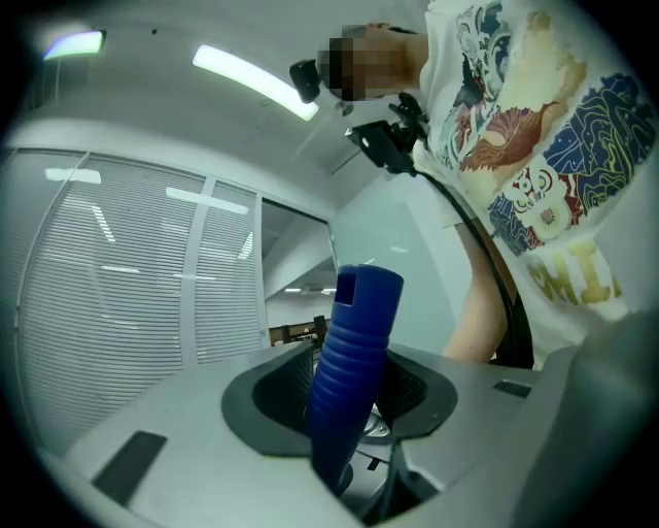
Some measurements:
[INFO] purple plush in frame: 0.
[INFO] camera range to the spot at (x=296, y=255): 3.44 m.
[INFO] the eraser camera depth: Eraser not visible.
